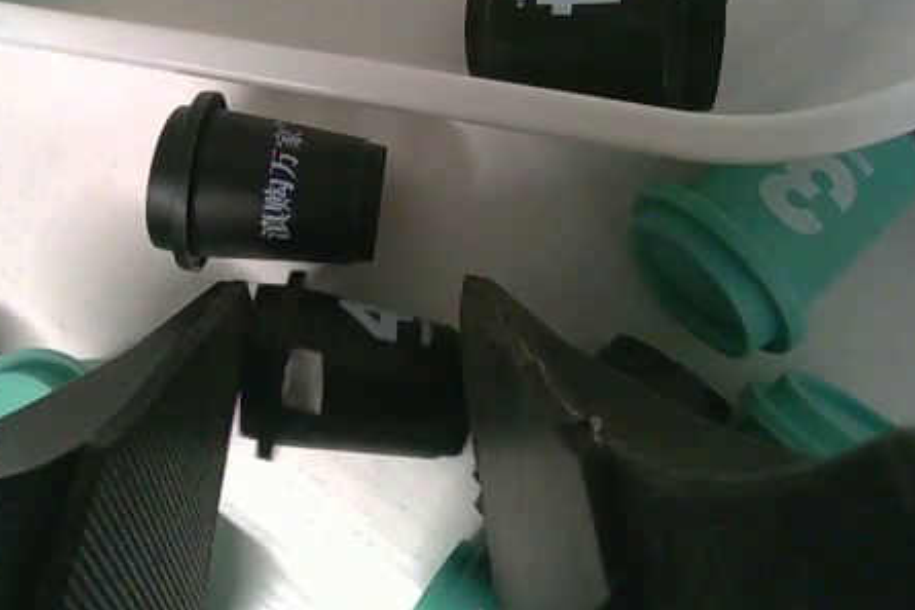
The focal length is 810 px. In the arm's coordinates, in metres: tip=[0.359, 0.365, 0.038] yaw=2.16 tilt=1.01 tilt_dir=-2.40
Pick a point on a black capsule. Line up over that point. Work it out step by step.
Black capsule: pixel (358, 376)
Spot straight below the gripper: (322, 304)
Offset right in the picture ≈ 0.010 m
Offset up in the picture ≈ -0.012 m
Picture right, in the arm's axes = (cos(yaw), sin(yaw)) = (cos(2.16), sin(2.16)) = (-0.556, 0.831)
Picture up, in the arm's axes = (-sin(yaw), cos(yaw)) = (-0.831, -0.556)
Move = offset right × picture right + offset up × picture up = 0.010 × (-0.556, 0.831) + (-0.012) × (-0.831, -0.556) = (0.004, 0.015) m
Target = tip + move = (0.359, 0.365) + (0.004, 0.015) = (0.363, 0.380) m
Length of the move = √(0.004² + 0.015²) = 0.016 m
Lined up to begin with (within 0.02 m)? 0.016 < 0.02, so yes
